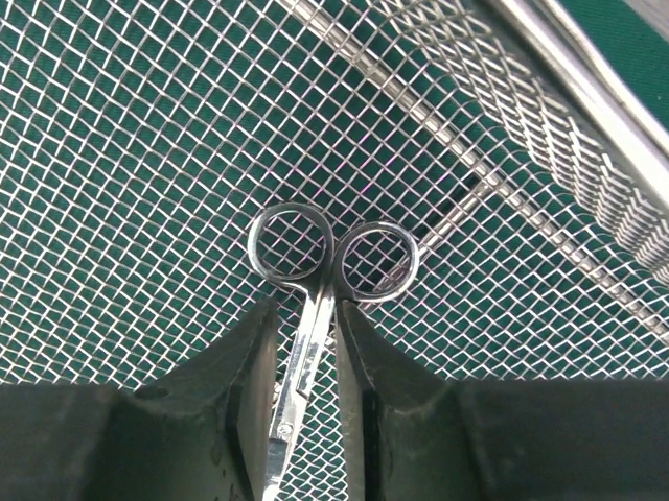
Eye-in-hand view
1. The spot at pixel column 4, row 99 is how far from the camera? Tell me briefly.
Maybe 121 mm.
2. Of the spot at pixel column 246, row 289 and the spot at pixel column 286, row 63, which one is farther from the camera? Tell me briefly.
I think the spot at pixel column 246, row 289.
3. Depth of the spot at pixel column 456, row 403 from the viewer? Tell me briefly.
Estimated at 39 mm.
4. What's the 3D distance the spot at pixel column 51, row 227 to the spot at pixel column 486, row 170? Tell me briefly.
roughly 134 mm
5. I'm checking: the spot at pixel column 486, row 170 further than 100 mm from the camera?
Yes.
6. If I'm looking through this camera, how far away is the spot at pixel column 75, row 279? Tell me briefly.
It's roughly 145 mm from the lens.
7. Find the distance between the spot at pixel column 51, row 227 and the camera. Tell me briefly.
I'd say 138 mm.
